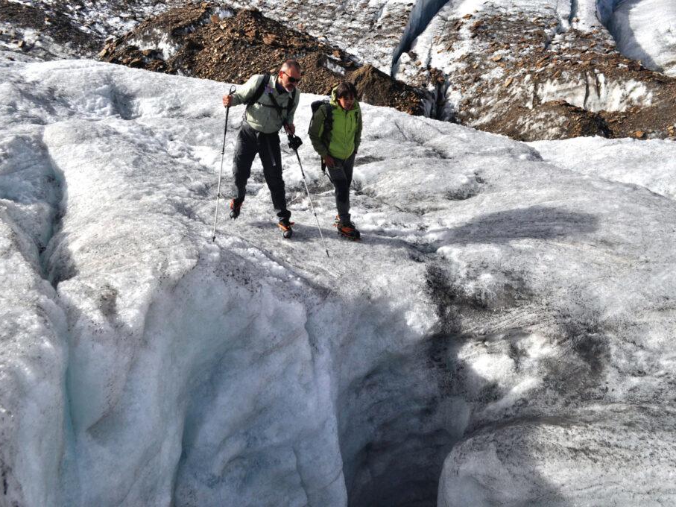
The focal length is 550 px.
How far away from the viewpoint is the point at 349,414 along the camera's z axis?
763cm

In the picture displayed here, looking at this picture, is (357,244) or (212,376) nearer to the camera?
(212,376)

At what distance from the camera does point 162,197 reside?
8184mm

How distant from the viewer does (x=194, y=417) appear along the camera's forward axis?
6297mm

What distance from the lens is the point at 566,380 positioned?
21.8 feet

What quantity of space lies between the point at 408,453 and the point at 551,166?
6246 millimetres

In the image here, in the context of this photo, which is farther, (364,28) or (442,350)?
(364,28)

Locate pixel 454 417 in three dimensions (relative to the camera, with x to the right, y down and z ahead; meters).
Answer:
(1.54, 2.18, 7.33)

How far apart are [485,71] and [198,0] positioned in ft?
50.5

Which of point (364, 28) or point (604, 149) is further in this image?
point (364, 28)

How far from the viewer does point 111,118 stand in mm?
11528

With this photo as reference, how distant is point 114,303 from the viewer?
17.9ft

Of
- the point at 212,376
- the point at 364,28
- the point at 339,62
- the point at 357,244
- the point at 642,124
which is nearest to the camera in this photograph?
the point at 212,376

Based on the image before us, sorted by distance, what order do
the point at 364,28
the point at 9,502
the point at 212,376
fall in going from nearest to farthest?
the point at 9,502 < the point at 212,376 < the point at 364,28

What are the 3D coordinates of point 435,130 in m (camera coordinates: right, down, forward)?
(2.22, -2.79, 12.58)

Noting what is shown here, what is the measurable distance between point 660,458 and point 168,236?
570cm

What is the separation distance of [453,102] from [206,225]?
1658 cm

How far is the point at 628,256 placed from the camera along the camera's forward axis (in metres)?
7.55

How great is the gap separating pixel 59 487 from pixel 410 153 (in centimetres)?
867

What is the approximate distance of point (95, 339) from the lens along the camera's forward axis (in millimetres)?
5177

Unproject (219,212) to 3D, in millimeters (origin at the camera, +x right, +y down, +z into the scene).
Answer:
(-1805, -630, 8451)

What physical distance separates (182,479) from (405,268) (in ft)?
12.5

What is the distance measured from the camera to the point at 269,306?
6.34 m
